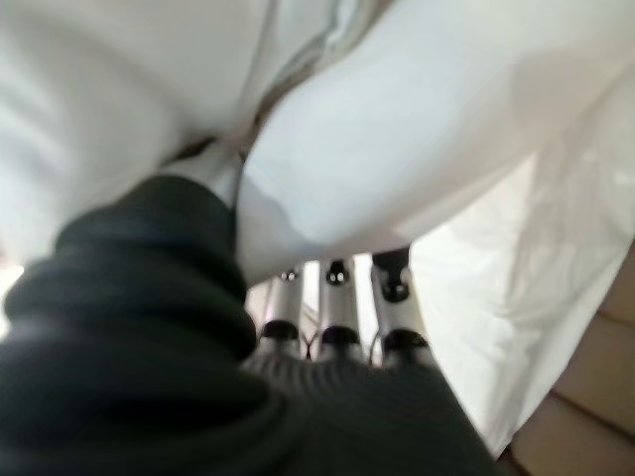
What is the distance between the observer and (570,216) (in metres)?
0.30

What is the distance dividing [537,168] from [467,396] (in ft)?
1.01

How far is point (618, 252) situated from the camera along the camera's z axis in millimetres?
328

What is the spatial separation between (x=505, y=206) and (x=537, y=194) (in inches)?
1.07

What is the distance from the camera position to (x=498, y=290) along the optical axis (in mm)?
331

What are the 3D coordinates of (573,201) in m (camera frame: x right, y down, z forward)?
(0.262, -0.016, 0.297)

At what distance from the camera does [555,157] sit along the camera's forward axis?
0.28 m

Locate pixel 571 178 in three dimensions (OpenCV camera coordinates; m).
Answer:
(0.252, -0.036, 0.288)

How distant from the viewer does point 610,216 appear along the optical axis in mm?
310

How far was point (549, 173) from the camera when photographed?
0.926 ft

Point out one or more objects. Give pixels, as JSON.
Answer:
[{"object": "duvet", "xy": [416, 129]}]

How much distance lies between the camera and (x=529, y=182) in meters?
0.28

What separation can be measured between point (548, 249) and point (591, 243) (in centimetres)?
4.8

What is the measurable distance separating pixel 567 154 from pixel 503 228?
8.1 centimetres

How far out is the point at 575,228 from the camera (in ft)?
1.01
